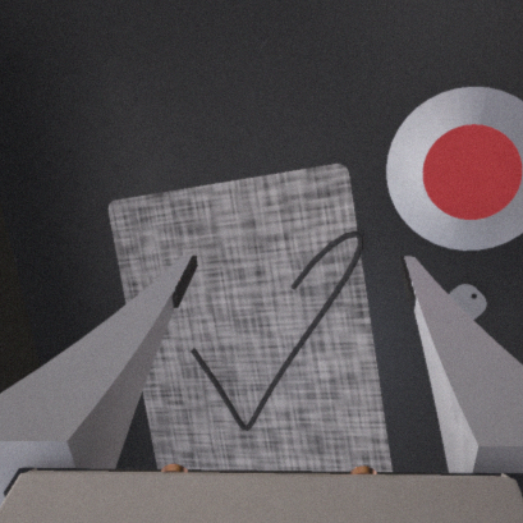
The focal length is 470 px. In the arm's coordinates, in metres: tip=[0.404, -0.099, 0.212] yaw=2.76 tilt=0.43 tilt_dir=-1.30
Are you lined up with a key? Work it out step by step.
Key: pixel (468, 301)
Where the gripper would land: (375, 213)
Error right in the picture ≈ 0.065 m
Error up in the picture ≈ -0.057 m
Picture right, in the arm's axes = (cos(yaw), sin(yaw)) = (cos(2.76), sin(2.76)) = (-0.928, 0.372)
Picture up, in the arm's axes = (-sin(yaw), cos(yaw)) = (-0.372, -0.928)
Move = error right × picture right + error up × picture up = 0.065 × (-0.928, 0.372) + (-0.057) × (-0.372, -0.928) = (-0.039, 0.077) m
New position = tip + move = (0.404, -0.099) + (-0.039, 0.077) = (0.365, -0.022) m
Distance to move = √((-0.039)² + 0.077²) = 0.086 m
Lined up (within 0.02 m)? 0.086 ≥ 0.02, so no
